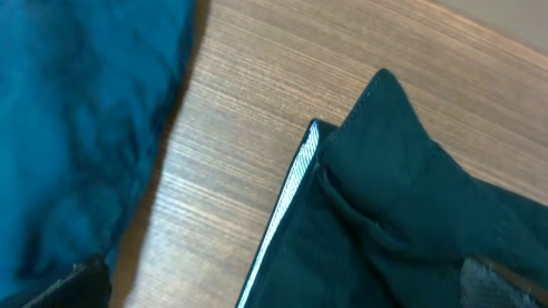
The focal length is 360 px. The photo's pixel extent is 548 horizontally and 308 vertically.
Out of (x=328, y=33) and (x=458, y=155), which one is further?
(x=328, y=33)

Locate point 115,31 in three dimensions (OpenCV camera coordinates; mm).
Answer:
(-100, -77, 229)

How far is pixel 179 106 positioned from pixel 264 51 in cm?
7.7

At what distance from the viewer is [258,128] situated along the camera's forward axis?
252 millimetres

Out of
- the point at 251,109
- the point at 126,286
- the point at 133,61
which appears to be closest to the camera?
the point at 126,286

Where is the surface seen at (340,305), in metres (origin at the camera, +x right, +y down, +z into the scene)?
(0.040, 0.091, 0.217)

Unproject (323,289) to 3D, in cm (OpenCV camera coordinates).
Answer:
(3.0, 8.0, 21.5)

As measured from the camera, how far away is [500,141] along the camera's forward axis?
271mm

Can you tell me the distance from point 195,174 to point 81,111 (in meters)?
0.075

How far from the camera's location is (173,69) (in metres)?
0.240

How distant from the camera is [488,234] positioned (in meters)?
0.232

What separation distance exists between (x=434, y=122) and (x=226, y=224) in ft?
0.563

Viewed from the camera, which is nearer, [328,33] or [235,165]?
[235,165]

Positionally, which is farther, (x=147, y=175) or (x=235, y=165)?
(x=235, y=165)

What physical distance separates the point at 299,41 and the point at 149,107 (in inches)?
5.01

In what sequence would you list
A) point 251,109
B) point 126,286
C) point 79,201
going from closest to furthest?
point 79,201
point 126,286
point 251,109

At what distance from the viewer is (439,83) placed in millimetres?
283

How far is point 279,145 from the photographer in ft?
0.817

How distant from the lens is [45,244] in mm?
164

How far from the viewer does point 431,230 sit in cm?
22.4

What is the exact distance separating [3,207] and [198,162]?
10.5 centimetres

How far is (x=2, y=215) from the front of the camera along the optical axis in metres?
0.159

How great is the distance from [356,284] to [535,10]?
26.3 cm
